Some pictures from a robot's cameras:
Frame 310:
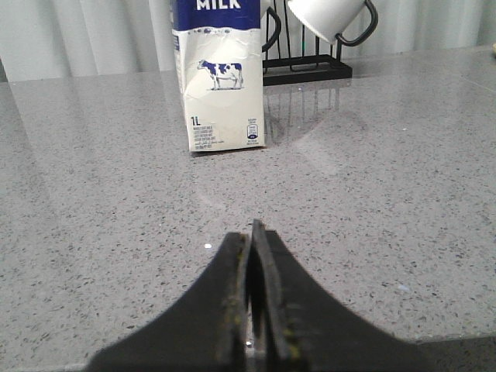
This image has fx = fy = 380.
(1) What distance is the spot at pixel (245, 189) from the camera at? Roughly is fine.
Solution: 301 mm
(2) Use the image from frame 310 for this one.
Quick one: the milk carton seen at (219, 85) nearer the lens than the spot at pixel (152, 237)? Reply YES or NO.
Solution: NO
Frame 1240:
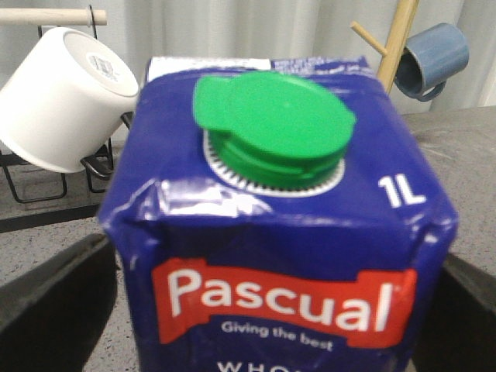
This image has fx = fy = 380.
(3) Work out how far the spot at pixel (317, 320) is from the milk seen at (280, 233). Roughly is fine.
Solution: 20 mm
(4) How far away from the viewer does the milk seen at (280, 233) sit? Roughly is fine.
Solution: 60 mm
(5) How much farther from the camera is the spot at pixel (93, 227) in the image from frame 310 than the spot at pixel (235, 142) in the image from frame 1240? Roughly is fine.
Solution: 204 mm
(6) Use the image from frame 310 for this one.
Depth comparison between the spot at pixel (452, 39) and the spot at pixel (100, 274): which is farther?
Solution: the spot at pixel (452, 39)
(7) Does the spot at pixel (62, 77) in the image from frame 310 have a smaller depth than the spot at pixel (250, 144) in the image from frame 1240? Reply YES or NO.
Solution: NO
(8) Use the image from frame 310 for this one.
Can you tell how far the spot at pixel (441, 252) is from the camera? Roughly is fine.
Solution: 219 mm
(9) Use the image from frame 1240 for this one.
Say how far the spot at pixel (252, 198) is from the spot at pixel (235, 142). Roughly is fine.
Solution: 10 mm
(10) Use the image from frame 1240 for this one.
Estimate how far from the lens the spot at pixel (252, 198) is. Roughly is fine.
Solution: 62 mm
